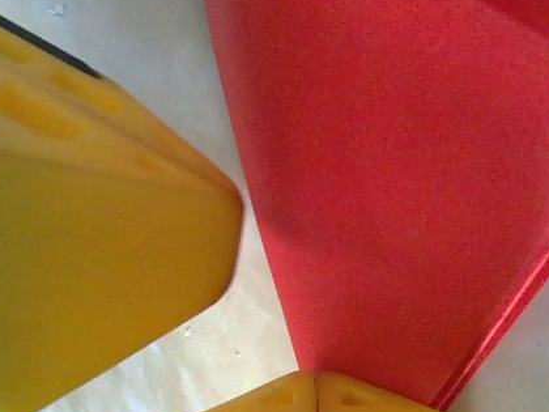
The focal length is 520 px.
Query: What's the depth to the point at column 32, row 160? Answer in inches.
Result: 1.9 inches
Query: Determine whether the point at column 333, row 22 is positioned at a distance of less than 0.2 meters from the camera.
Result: yes
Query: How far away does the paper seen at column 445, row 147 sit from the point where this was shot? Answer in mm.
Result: 68 millimeters
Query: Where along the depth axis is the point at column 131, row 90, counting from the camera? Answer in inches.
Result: 5.0 inches
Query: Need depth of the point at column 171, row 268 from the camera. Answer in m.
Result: 0.064 meters
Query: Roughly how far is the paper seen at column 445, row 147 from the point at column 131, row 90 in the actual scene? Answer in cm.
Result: 8.4 centimeters
